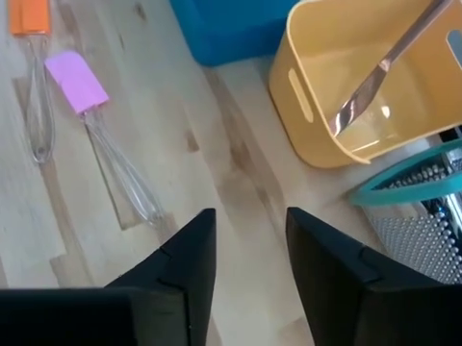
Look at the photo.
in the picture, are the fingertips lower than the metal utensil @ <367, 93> yes
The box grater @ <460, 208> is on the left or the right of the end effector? right
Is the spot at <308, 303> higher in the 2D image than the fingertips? no
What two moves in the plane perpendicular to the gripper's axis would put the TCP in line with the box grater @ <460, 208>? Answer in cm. 14.7 centimeters to the right, 4.2 centimeters down
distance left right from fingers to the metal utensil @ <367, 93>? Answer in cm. 12.5 centimeters to the right
